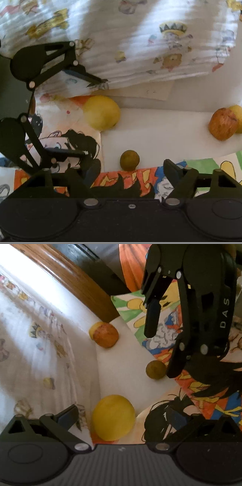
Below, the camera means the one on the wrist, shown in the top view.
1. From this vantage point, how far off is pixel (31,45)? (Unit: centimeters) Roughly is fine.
14 cm.
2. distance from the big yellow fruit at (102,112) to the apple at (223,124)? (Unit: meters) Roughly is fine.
I get 0.22 m.
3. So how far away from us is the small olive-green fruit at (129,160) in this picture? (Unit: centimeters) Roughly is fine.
Estimated at 18 cm.
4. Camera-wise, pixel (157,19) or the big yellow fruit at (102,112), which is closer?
The nearer one is pixel (157,19).
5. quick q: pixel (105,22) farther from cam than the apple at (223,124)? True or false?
false
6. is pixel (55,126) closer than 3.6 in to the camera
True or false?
false
